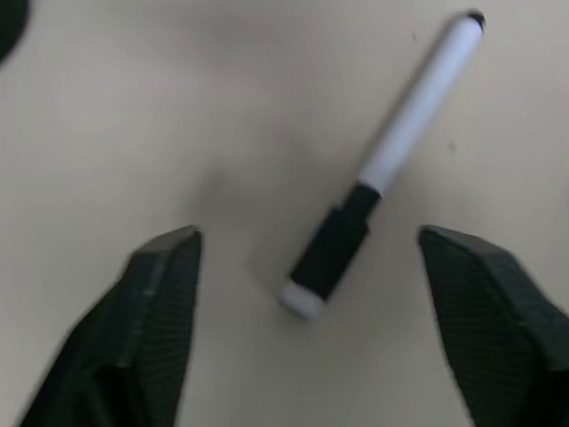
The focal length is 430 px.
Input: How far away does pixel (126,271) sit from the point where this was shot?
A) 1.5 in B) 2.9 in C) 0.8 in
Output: B
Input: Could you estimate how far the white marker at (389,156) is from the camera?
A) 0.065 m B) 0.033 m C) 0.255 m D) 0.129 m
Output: D
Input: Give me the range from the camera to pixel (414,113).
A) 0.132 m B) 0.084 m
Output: A
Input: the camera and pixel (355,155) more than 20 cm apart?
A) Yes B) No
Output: B
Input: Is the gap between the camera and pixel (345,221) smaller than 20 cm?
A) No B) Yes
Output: B
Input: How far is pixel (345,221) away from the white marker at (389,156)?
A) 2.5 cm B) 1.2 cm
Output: A
